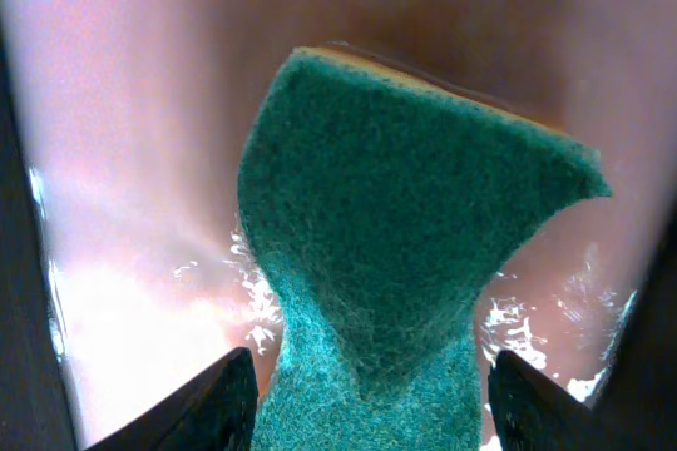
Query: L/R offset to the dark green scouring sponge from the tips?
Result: Right by 0.7 centimetres
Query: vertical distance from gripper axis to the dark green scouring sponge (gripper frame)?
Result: Up by 4.7 centimetres
